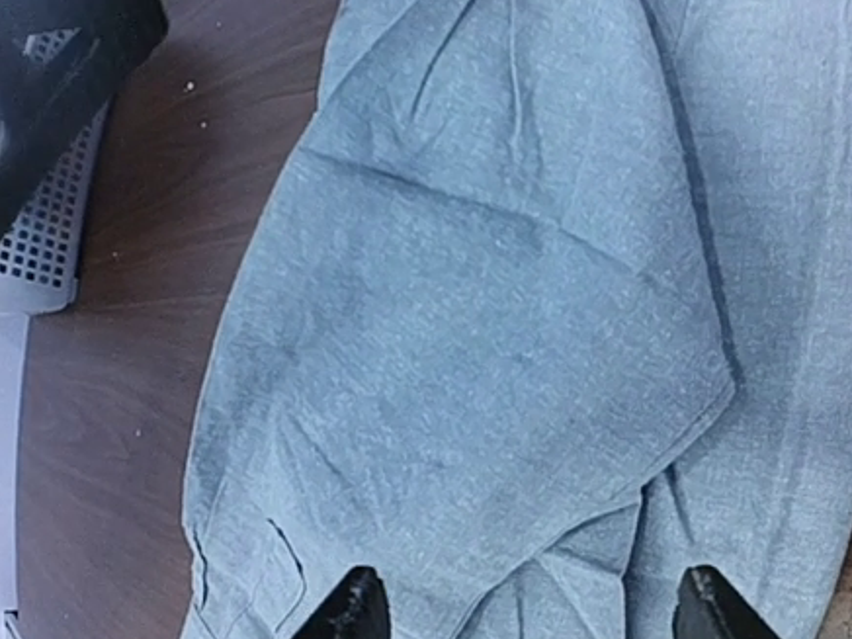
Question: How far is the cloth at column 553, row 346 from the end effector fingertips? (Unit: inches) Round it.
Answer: 4 inches

